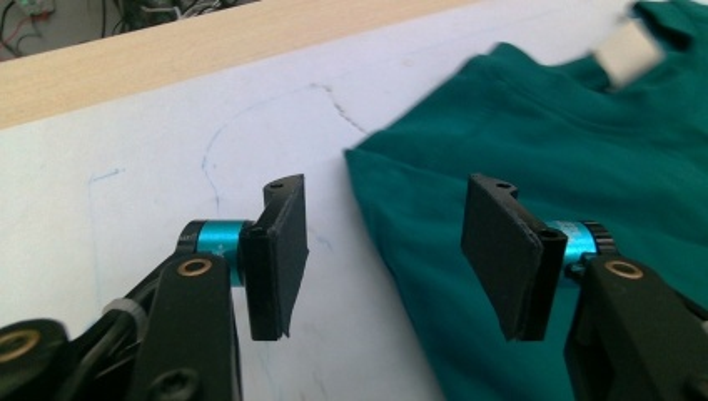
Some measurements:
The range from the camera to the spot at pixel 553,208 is 0.152 m.
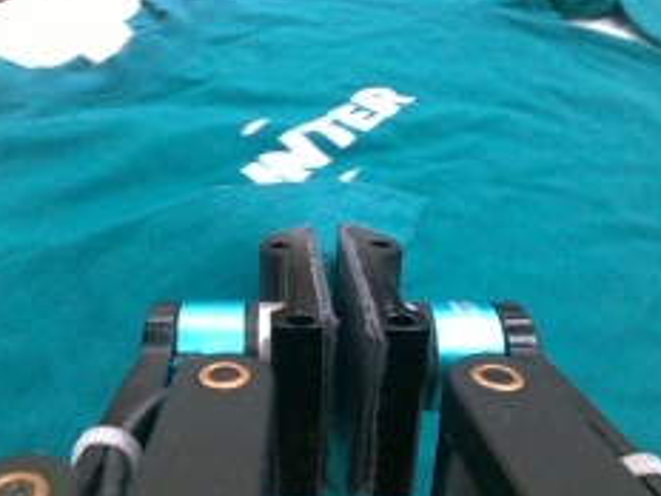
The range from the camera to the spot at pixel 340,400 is 0.100 m.
